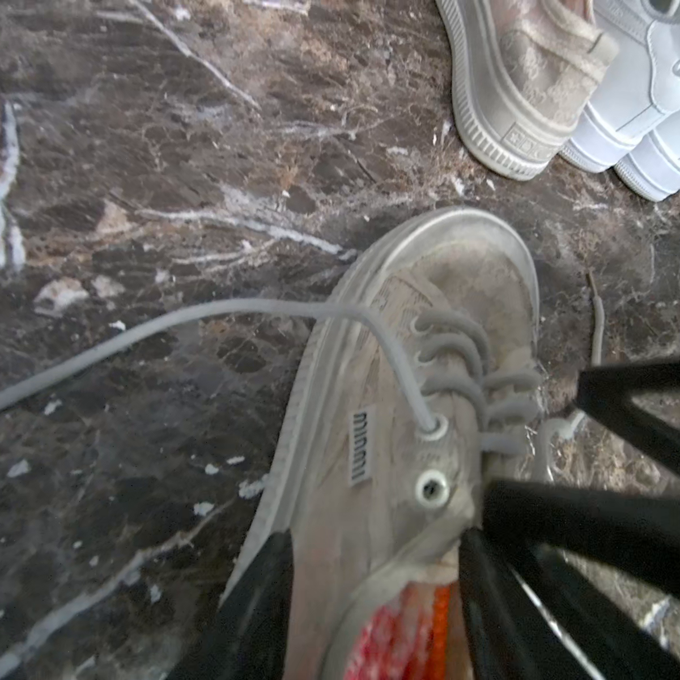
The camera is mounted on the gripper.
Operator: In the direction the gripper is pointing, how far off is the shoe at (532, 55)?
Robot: About 212 mm.
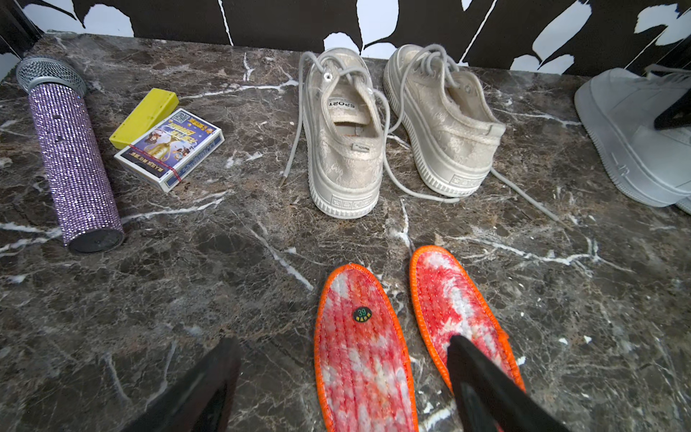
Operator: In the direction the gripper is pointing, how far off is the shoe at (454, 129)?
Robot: About 211 mm.
